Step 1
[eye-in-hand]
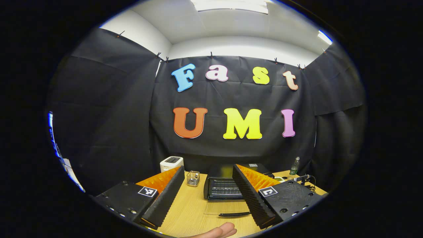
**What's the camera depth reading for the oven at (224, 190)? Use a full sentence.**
The camera sees the oven at (224, 190) at a depth of 455 mm.

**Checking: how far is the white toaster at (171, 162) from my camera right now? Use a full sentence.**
The camera sees the white toaster at (171, 162) at a depth of 588 mm.

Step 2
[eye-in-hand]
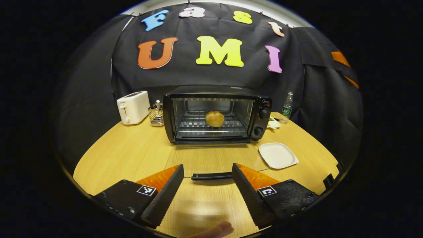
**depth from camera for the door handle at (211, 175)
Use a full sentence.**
The depth of the door handle at (211, 175) is 196 mm.

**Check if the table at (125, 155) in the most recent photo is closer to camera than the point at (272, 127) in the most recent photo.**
Yes

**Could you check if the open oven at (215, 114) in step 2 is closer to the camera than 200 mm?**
No

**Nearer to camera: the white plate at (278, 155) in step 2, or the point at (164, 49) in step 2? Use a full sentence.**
In the depth comparison of the white plate at (278, 155) in step 2 and the point at (164, 49) in step 2, the closer one is the white plate at (278, 155) in step 2.

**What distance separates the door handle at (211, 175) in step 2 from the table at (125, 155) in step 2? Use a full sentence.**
The actual distance between the door handle at (211, 175) in step 2 and the table at (125, 155) in step 2 is close to 291 mm.

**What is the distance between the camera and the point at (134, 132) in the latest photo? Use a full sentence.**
The distance between the lens and the point at (134, 132) in the latest photo is 381 mm.

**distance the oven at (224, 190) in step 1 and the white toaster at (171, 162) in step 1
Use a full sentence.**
In the real scene, the oven at (224, 190) in step 1 and the white toaster at (171, 162) in step 1 are separated by 370 mm, point to point.

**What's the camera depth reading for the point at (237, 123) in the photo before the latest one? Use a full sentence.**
The depth of the point at (237, 123) in the photo before the latest one is 845 mm.

